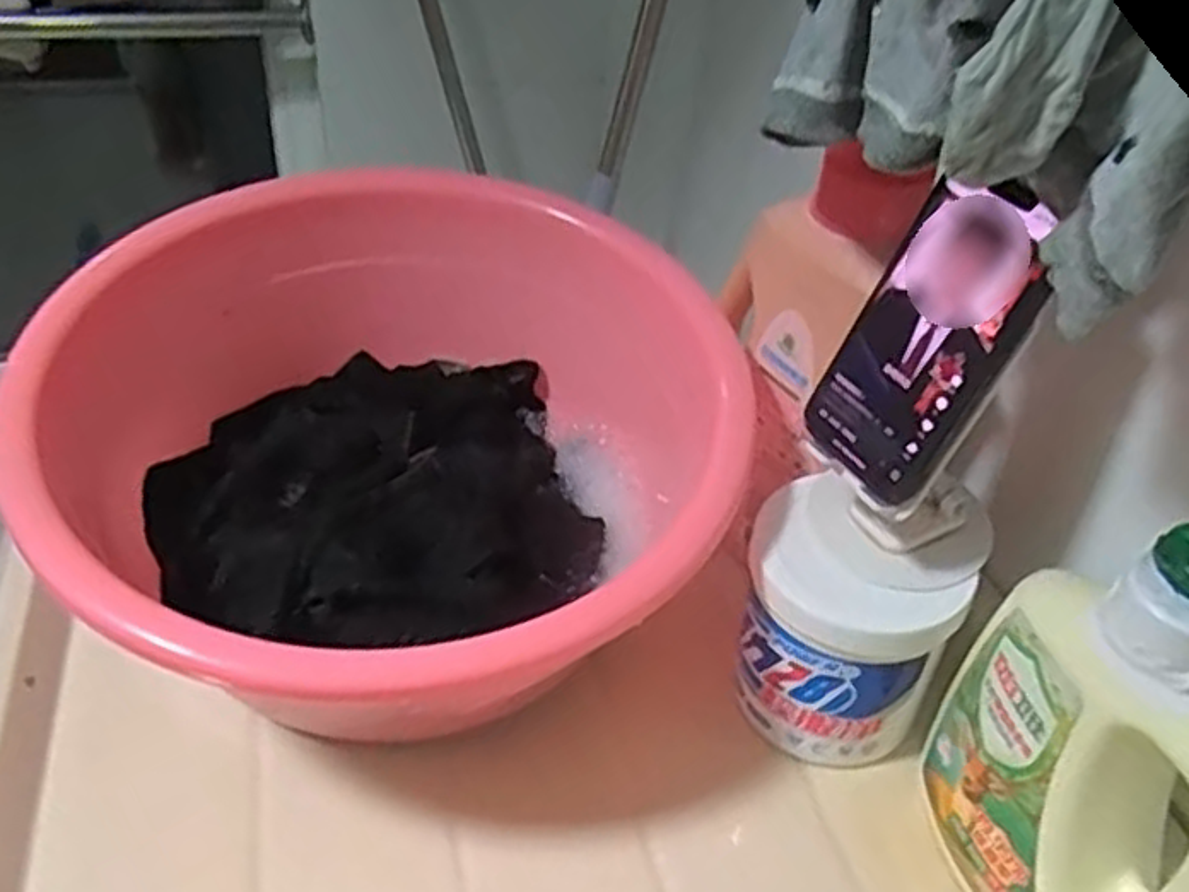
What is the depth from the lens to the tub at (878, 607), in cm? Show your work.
Opposite edges: (834, 470), (834, 767)
True size across the view ≈ 16.1 cm
Size in pixels = 767 - 470 = 297 px
Focal length ≈ 1010 px
Distance from the camera = focal length * true size / size in pixels = 1010 * 16.1 / 297 = 54.8 cm
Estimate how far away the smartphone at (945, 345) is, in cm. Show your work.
Opposite edges: (1028, 188), (854, 480)
True size across the view ≈ 15.3 cm
Size in pixels = sqrt((1028 - 854)^2 + (480 - 188)^2) = 340 px
Distance from the camera = focal length * true size / size in pixels = 1010 * 15.3 / 340 = 45.5 cm
